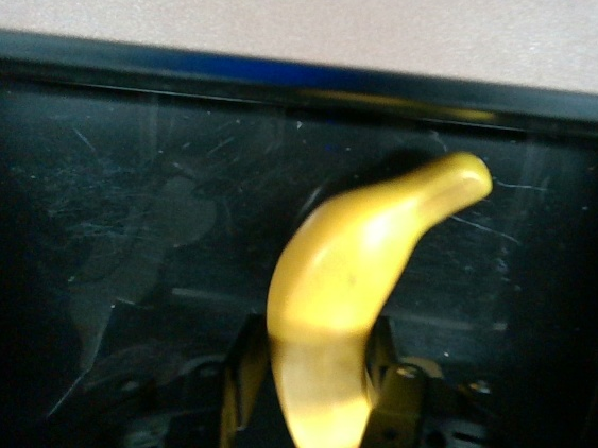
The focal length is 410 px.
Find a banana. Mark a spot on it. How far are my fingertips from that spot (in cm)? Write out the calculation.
Where the fingertips would meet: pixel (317, 353), depth ~ 16.4 cm
Banana: pixel (338, 270), depth ~ 12.5 cm
Ahead = object depth - fingertip depth = 12.5 - 16.4 = -3.9 cm
Right of the fingertips ~ 0.9 cm
Down from the fingertips ~ -4.0 cm
Distance = sqrt(ahead**2 + right**2 + down**2) = sqrt((-3.9)**2 + 0.9**2 + (-4.0)**2) = 5.7 cm
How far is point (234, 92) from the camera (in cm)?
14.9
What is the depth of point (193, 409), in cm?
9.5
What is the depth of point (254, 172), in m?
0.16
